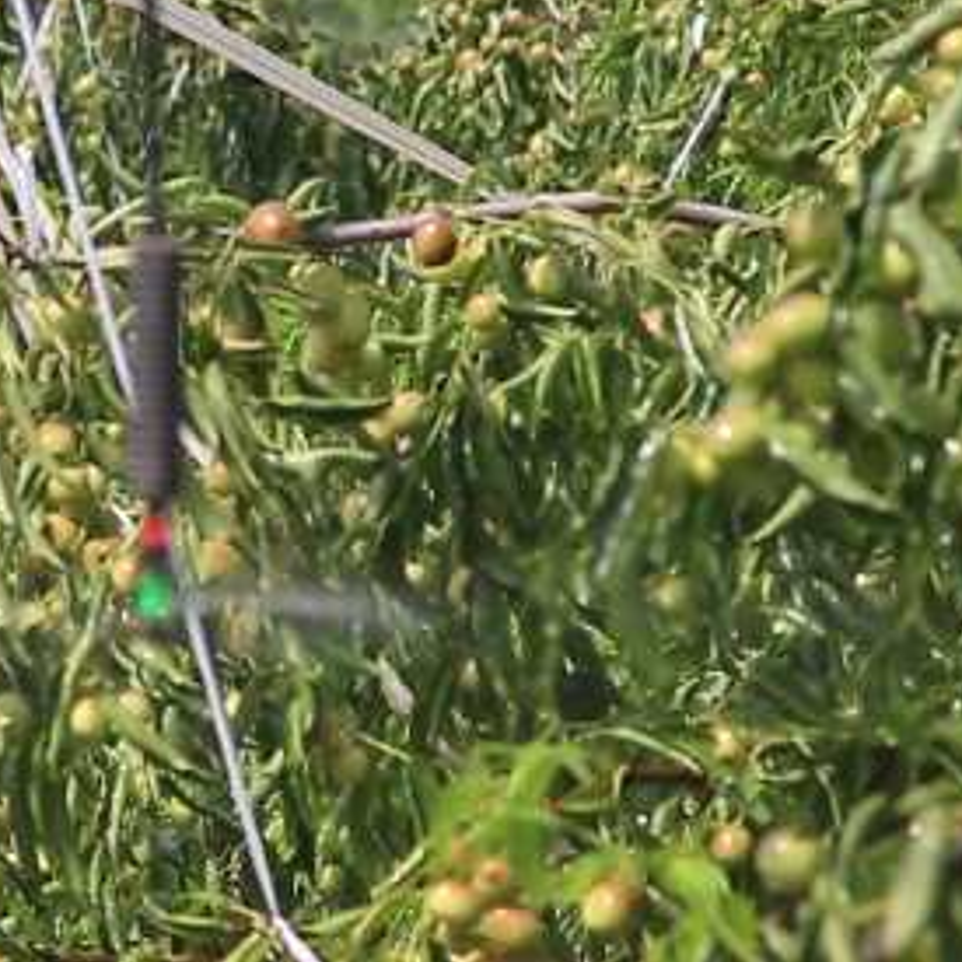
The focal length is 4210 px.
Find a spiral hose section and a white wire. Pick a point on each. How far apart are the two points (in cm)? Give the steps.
Spiral hose section: pixel (155, 372), depth ≈ 193.2 cm
White wire: pixel (253, 820), depth ≈ 210.7 cm
Offset across the image ≈ 22.4 cm
Depth offset = 210.7 − 193.2 = 17.5 cm
Total distance = √(offset across the image² + depth offset²) = √(22.4² + 17.5²) = 28.4 cm
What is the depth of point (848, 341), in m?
1.737
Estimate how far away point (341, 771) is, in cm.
217.0
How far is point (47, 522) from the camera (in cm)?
221.7
